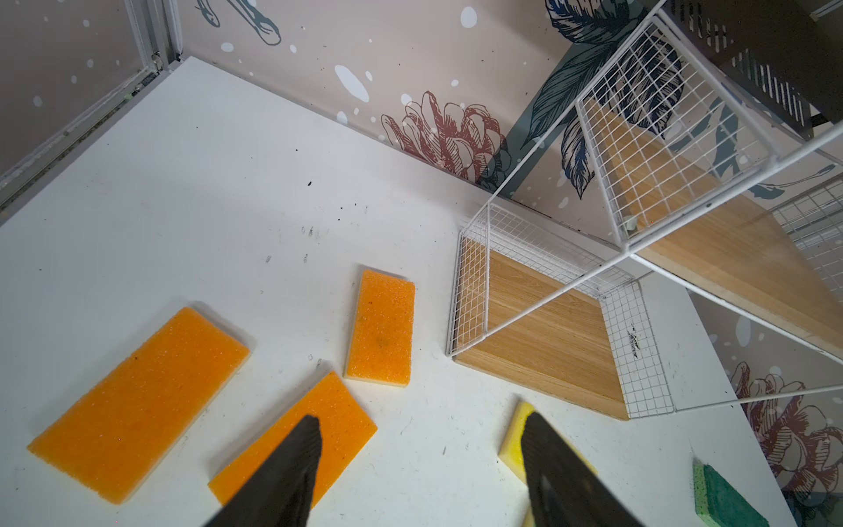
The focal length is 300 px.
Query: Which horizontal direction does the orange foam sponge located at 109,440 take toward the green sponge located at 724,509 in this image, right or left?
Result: right
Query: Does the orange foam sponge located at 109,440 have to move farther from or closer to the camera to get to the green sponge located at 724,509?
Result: farther
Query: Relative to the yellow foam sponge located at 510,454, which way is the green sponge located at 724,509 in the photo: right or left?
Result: right
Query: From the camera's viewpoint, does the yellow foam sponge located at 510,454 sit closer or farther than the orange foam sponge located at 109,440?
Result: farther
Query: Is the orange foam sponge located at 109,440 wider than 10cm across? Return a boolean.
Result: False
